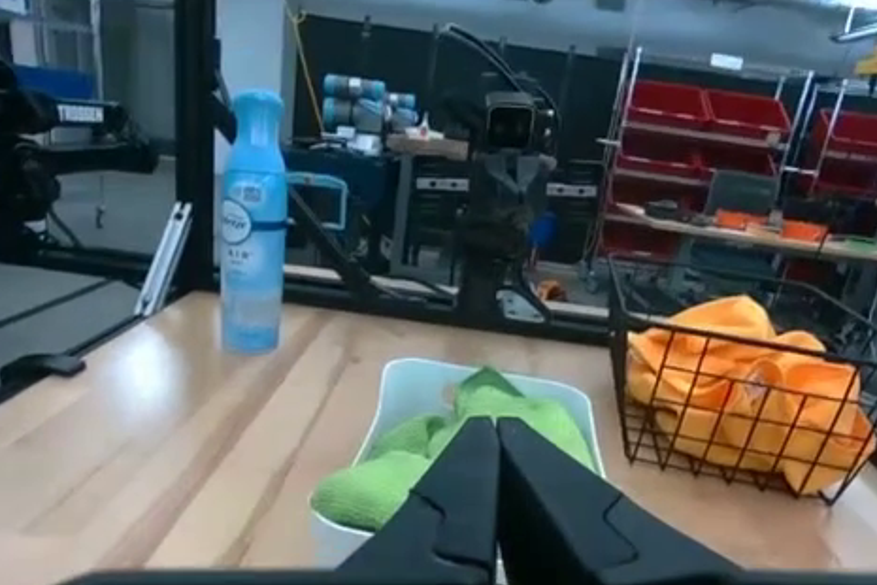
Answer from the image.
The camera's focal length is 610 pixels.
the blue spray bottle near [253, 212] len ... 24.0 centimeters.
